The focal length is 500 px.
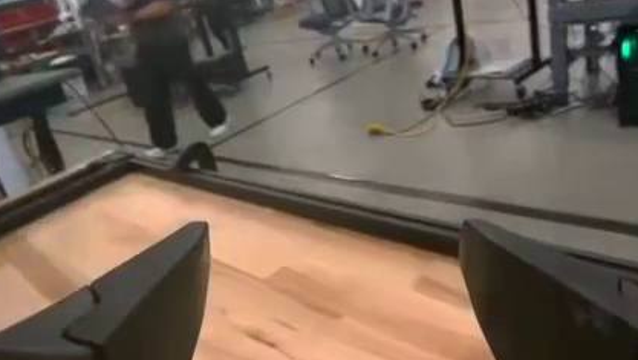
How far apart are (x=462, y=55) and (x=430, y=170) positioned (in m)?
1.253

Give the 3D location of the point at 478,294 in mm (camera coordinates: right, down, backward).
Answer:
(31, 22, -100)

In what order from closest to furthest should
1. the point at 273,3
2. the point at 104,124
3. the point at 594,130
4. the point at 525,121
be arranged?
the point at 594,130, the point at 525,121, the point at 104,124, the point at 273,3

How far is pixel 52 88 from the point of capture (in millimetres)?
1160

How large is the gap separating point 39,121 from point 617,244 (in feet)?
6.090

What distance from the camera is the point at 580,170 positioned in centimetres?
222.0

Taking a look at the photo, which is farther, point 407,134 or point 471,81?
point 471,81

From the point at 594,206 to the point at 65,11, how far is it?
421.9cm

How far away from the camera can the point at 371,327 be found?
35.4 cm

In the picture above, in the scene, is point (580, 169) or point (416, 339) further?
point (580, 169)

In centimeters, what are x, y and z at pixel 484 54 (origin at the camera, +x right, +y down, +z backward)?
(113.6, -87.1, -345.8)

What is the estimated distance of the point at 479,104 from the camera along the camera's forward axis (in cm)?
317.1

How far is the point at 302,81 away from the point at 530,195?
2.885 meters

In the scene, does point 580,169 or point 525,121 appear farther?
point 525,121

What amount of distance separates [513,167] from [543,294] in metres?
2.461

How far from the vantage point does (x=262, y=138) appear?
138.90 inches

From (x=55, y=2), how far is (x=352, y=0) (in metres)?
2.791

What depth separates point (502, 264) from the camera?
0.090 m

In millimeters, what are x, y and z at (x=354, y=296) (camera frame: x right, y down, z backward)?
(26, 88, -387)

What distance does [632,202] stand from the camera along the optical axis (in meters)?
1.931

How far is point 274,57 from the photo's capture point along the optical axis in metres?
4.944

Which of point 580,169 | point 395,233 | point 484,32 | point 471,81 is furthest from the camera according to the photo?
point 484,32

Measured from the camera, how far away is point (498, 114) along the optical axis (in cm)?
297.5
